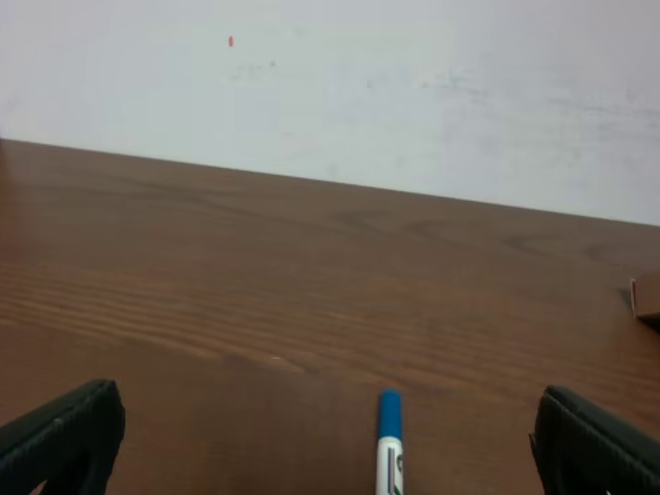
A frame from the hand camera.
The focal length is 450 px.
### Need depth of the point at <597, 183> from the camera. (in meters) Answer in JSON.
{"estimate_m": 0.575}

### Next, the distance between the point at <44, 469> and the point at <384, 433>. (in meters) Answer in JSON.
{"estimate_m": 0.225}

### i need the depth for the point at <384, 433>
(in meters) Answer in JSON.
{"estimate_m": 0.267}

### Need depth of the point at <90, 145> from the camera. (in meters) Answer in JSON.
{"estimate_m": 0.644}

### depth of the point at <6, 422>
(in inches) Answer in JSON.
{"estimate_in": 10.4}

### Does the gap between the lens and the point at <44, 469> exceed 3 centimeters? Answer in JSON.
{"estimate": true}

